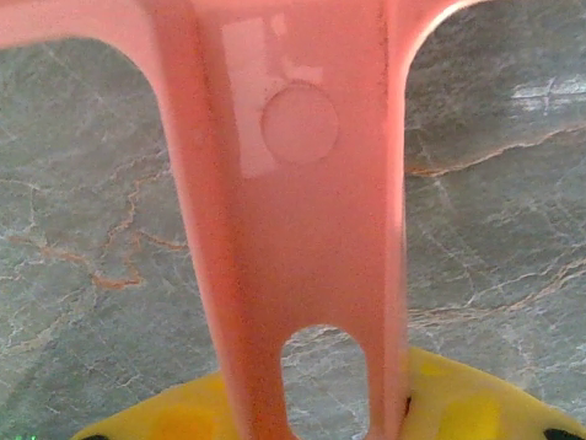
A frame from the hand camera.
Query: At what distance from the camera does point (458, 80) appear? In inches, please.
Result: The z-distance from the camera to point (458, 80) is 3.2 in.
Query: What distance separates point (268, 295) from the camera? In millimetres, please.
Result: The camera is separated from point (268, 295) by 75 mm.
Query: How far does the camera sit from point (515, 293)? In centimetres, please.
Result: Point (515, 293) sits 10.9 cm from the camera.
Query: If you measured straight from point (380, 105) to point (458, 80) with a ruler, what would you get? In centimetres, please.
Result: The vector from point (380, 105) to point (458, 80) has a length of 2.9 cm.
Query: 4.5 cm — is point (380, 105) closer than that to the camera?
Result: No.
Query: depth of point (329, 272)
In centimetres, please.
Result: Point (329, 272) appears at a camera distance of 7.2 cm.
